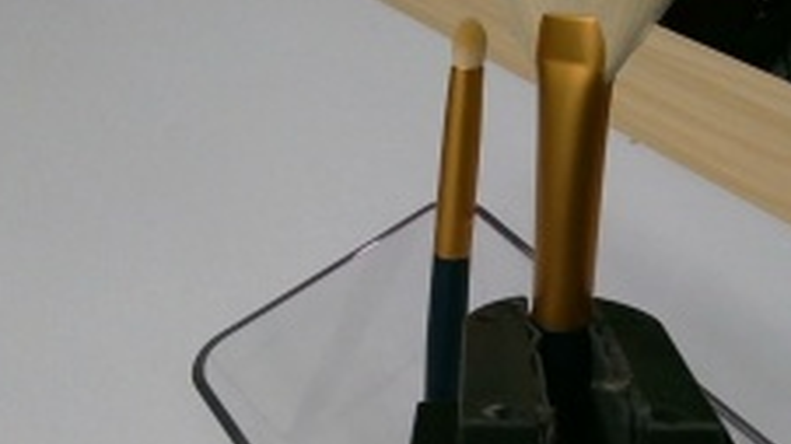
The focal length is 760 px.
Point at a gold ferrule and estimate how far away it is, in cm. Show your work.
Location: (575, 85)
Opposite edges: (570, 330), (574, 19)
Apparent size = √((574 − 570)² + (330 − 19)²) = 311 px
Actual size ≈ 3.7 cm
Depth = focal length × actual size / apparent size = 760 × 3.7 / 311 = 9.0 cm
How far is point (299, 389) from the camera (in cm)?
14.9
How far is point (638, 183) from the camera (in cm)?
29.5
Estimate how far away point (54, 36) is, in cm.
41.1
